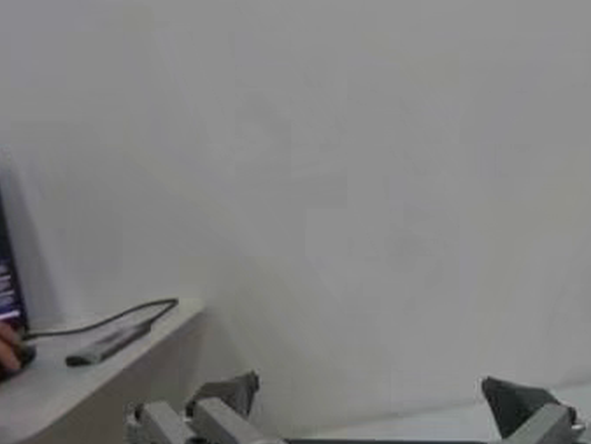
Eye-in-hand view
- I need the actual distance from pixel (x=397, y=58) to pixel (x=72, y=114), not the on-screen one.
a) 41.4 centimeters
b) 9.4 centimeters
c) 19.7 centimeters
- a
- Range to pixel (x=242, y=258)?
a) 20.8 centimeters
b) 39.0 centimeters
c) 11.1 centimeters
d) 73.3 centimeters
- d
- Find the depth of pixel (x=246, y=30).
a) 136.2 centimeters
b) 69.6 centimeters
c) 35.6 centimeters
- b
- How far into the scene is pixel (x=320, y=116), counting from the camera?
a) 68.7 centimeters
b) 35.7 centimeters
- a
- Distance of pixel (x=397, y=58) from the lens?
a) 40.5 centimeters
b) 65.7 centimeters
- b
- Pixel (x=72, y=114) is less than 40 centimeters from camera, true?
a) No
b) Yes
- a
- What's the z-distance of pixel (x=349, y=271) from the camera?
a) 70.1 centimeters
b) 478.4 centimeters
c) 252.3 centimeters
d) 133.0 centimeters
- a
